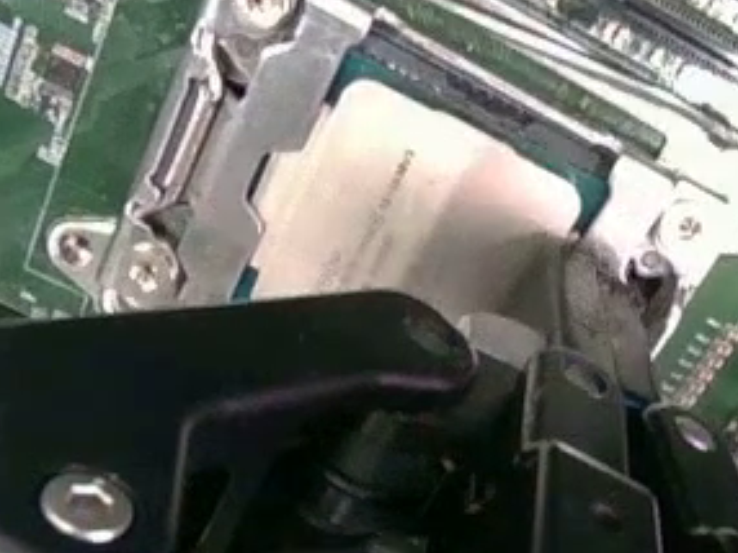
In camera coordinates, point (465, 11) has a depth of 0.148 metres.
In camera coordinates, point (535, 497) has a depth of 0.091 metres.
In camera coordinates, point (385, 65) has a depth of 0.151 metres.
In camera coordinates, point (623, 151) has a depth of 0.150 metres.
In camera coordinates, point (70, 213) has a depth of 0.172 metres.
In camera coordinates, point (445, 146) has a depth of 0.150 metres.
